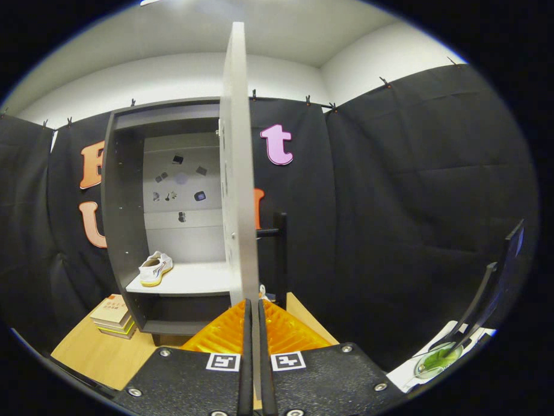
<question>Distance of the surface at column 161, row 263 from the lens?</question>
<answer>20.7 inches.</answer>
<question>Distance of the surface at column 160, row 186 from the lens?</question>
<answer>27.0 inches.</answer>
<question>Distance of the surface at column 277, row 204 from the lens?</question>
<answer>40.0 inches.</answer>
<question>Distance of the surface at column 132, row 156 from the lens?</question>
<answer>21.3 inches.</answer>
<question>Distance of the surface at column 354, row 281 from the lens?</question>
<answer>42.3 inches.</answer>
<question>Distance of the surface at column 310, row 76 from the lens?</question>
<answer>50.8 inches.</answer>
